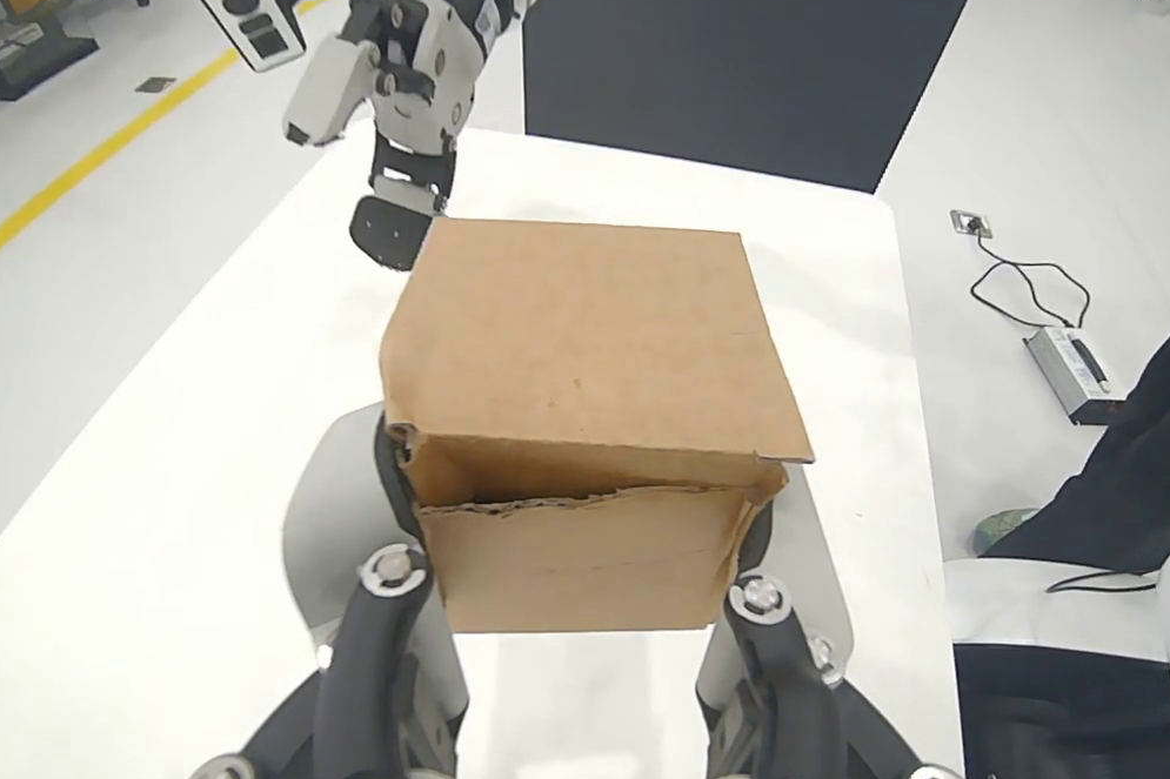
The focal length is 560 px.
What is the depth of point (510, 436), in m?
0.10
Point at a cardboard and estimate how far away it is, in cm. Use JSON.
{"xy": [589, 407], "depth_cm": 10.1}
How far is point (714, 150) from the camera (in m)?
1.10
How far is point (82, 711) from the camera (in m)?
0.29
